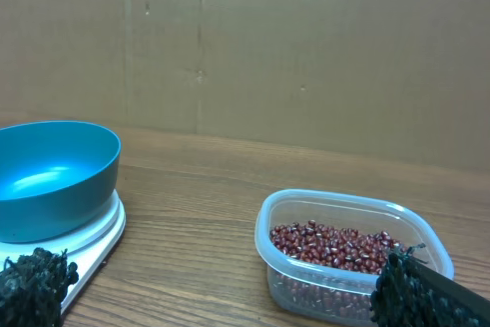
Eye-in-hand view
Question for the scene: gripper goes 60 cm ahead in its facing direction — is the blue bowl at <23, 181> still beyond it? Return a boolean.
False

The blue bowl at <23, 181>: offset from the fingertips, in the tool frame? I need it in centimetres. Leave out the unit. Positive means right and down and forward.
[-23.8, 11.8, 25.3]

